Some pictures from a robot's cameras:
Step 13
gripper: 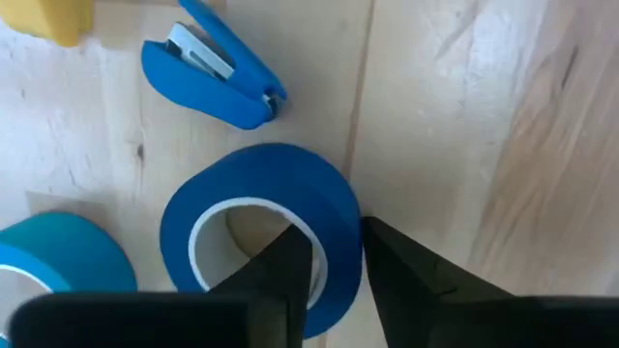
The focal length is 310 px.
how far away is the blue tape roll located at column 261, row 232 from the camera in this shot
Estimated at 11.1 cm.
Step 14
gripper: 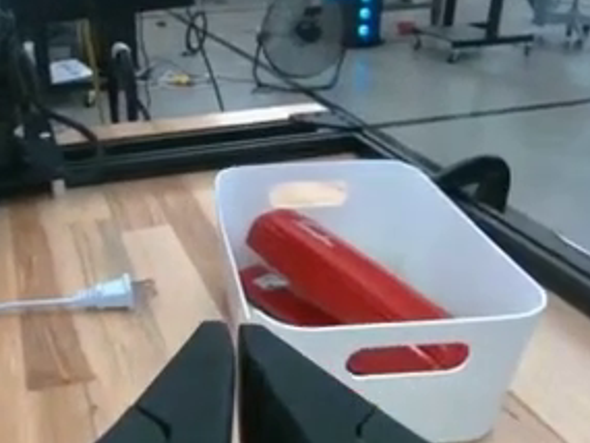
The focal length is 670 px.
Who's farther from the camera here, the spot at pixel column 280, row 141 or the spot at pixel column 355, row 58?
Probably the spot at pixel column 355, row 58.
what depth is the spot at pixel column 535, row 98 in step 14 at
427.3 cm, roughly.
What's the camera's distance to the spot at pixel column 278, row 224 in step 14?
I'd say 43.6 cm.
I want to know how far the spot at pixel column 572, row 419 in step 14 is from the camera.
That's 38.6 cm.
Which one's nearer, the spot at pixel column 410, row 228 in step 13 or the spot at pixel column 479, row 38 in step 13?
That would be the spot at pixel column 479, row 38 in step 13.
